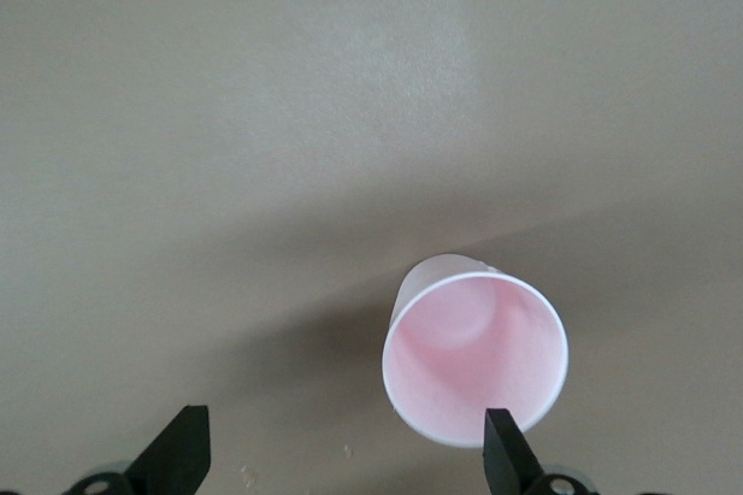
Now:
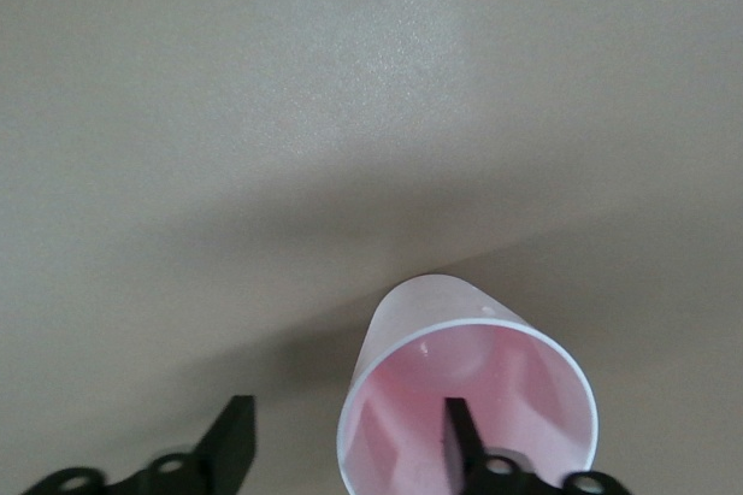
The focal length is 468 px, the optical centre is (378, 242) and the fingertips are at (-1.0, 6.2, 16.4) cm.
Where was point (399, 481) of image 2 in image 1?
[423, 401]
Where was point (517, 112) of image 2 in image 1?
[518, 130]
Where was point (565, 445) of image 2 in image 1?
[546, 373]
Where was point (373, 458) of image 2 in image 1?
[406, 384]
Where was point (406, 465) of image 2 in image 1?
[428, 392]
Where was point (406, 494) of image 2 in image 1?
[427, 409]
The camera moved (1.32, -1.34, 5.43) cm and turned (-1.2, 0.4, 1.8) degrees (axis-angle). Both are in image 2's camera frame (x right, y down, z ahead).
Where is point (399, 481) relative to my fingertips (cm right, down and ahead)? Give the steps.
Same point in image 1: (423, 401)
Lens distortion: small
Without the rotation = (423, 401) rotated by (1.2, -0.4, -1.8) degrees = (424, 389)
Parallax in y = 389 - 481 = -92 px
Pixels from centre = 389 - 242 = 147 px
Depth = (focal length × move down - pixels from centre × move ahead) / parallax = (468 × (-1.34) - 147 × 5.43) / (-92) = (-627.12 - 798.21) / (-92) = -1425.33 / (-92) = 15.5 cm
Right of the camera = (x - centre x) × depth / focal length = (399 - 378) × 15.5 / 468 = 0.7 cm
Down from the camera = (y - centre y) × depth / focal length = (481 - 242) × 15.5 / 468 = 7.9 cm
Offset = (right, down, depth) - fingertips = (0.7, 7.9, 15.5) - (-1.0, 6.2, 16.4) = (1.7, 1.7, -0.9) cm
Between the fingers? maybe
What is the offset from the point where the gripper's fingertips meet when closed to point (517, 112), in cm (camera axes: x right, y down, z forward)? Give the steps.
Same point in image 1: (518, 130)
Lens distortion: small
Without the rotation = (518, 130) rotated by (1.2, -0.4, -1.8) degrees = (511, 116)
Parallax in x = 511 - 517 = -6 px, too small to triangulate
Depth ≈ 19.5 cm
Right of the camera = (x - centre x) × depth / focal length = (517 - 378) × 19.5 / 468 = 5.8 cm
Down from the camera = (y - centre y) × depth / focal length = (112 - 242) × 19.5 / 468 = -5.4 cm
Offset = (right, down, depth) - fingertips = (5.8, -5.4, 19.5) - (-1.0, 6.2, 16.4) = (6.8, -11.6, 3.1) cm
Between the fingers? no
